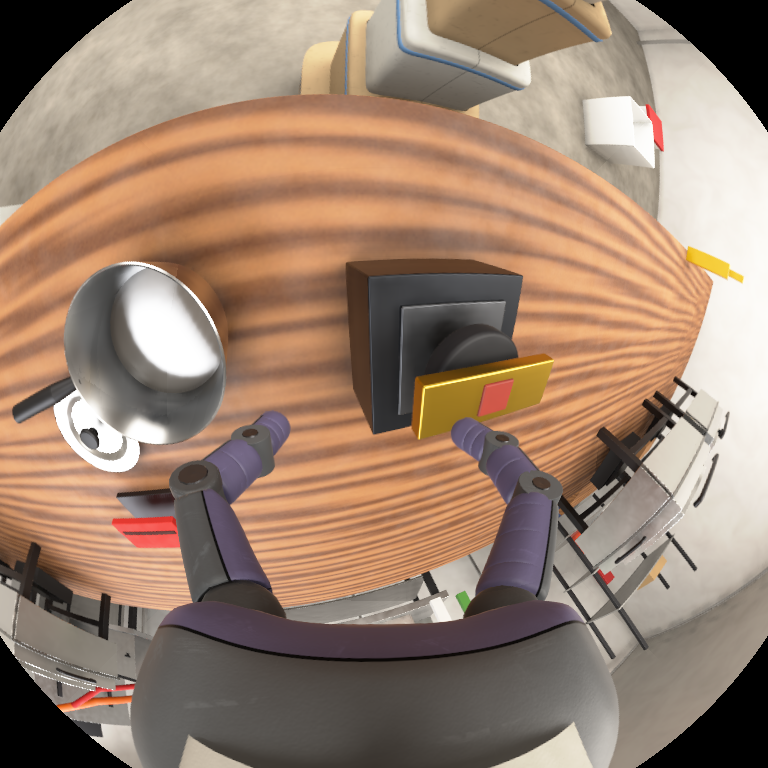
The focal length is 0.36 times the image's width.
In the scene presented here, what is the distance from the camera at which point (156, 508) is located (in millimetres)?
334

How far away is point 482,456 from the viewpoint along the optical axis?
11.6 cm

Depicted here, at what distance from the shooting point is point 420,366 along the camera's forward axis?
0.812ft

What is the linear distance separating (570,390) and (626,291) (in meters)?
0.289

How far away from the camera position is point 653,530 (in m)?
0.516

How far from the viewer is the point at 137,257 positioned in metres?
0.181

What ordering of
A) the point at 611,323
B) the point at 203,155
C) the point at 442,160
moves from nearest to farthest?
the point at 203,155 → the point at 442,160 → the point at 611,323

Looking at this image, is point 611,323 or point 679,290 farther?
point 679,290

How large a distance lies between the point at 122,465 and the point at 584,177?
0.855 m

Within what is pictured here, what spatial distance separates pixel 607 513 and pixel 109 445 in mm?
1378

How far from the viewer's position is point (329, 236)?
9.72 inches

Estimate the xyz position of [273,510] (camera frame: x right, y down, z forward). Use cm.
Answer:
(-19.9, 22.7, 43.5)

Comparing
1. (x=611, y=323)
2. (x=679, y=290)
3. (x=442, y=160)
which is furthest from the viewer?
(x=679, y=290)

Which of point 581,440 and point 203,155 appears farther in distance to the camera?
point 581,440

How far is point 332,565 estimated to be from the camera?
633 mm

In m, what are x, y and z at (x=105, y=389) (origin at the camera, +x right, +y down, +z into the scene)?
(-0.297, 0.006, 0.188)

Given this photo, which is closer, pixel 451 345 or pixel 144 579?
pixel 451 345

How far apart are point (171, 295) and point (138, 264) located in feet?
0.288

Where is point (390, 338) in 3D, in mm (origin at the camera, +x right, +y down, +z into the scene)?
(5, -38, 229)

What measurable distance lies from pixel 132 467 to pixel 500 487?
1.526 feet

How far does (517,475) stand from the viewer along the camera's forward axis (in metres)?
0.090

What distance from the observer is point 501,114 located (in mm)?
768

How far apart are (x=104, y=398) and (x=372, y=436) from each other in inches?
14.28
